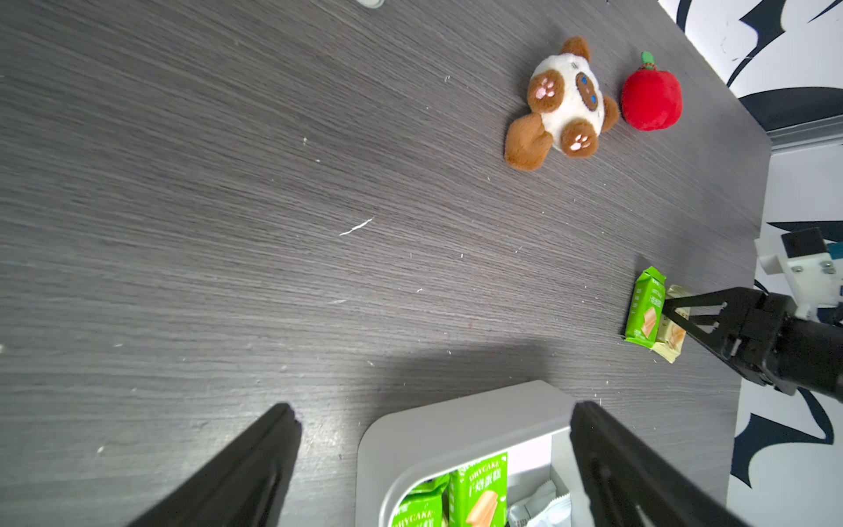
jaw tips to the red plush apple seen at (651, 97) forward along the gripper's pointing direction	27.0 centimeters.
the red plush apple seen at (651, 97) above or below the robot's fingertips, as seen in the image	Above.
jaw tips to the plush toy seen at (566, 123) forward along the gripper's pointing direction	19.4 centimeters.
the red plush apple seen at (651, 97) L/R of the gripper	Right.
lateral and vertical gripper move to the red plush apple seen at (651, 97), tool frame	Right: 22.9 centimeters, up: 8.8 centimeters.
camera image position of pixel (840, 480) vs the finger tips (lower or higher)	Lower.
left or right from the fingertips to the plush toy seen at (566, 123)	Right.
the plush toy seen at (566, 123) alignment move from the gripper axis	Right: 11.4 centimeters, up: 7.0 centimeters.
